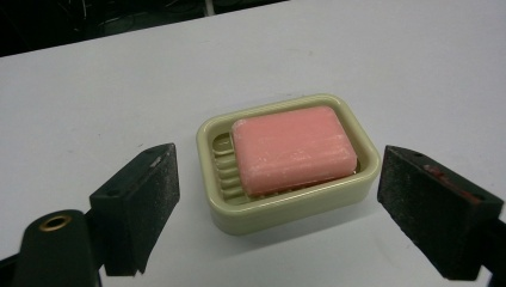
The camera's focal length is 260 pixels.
i wonder if the pink soap at (292, 145) is wider than 3 centimetres
a. No
b. Yes
Answer: b
Give me a length estimate for the pink soap at (292, 145).
a. 7 centimetres
b. 11 centimetres
Answer: a
Depth reading at the soap dish at (245, 214)?
a. 5 centimetres
b. 29 centimetres
c. 16 centimetres
d. 9 centimetres
Answer: c
Can you tell how far the pink soap at (292, 145) is from the camera?
a. 30 centimetres
b. 17 centimetres
Answer: b
The soap dish at (245, 214) width?
a. 18 centimetres
b. 12 centimetres
Answer: b
Next, the distance between the soap dish at (245, 214) and the pink soap at (292, 145).
a. 1 centimetre
b. 3 centimetres
c. 5 centimetres
Answer: c
